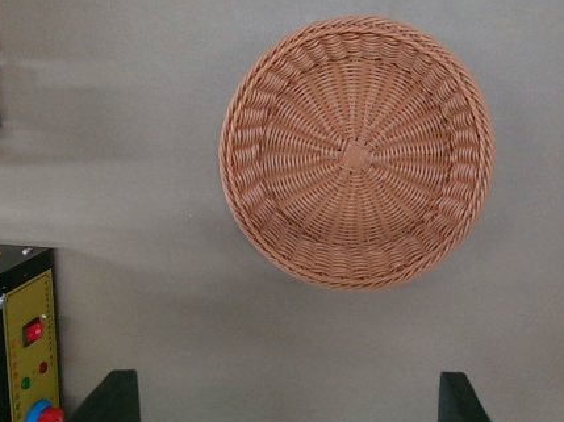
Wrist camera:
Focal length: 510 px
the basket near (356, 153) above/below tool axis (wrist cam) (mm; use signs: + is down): -53
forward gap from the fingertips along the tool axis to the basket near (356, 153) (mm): 437
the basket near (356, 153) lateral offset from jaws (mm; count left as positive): -44
